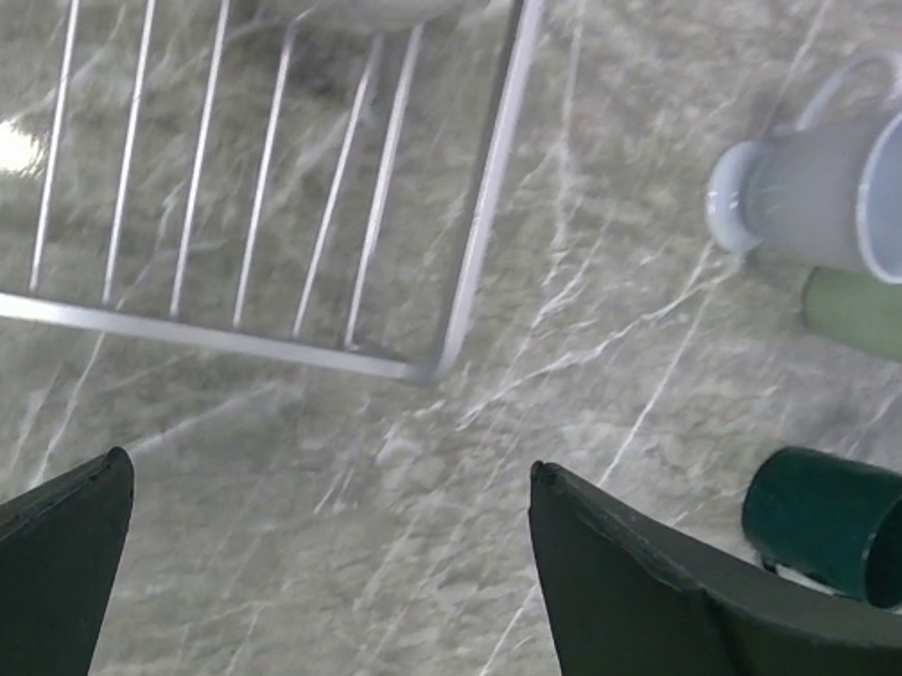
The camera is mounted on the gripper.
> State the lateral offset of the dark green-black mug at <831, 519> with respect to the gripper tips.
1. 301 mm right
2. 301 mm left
1.
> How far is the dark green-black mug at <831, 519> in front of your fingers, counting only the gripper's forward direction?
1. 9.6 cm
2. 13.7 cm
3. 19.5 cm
2.
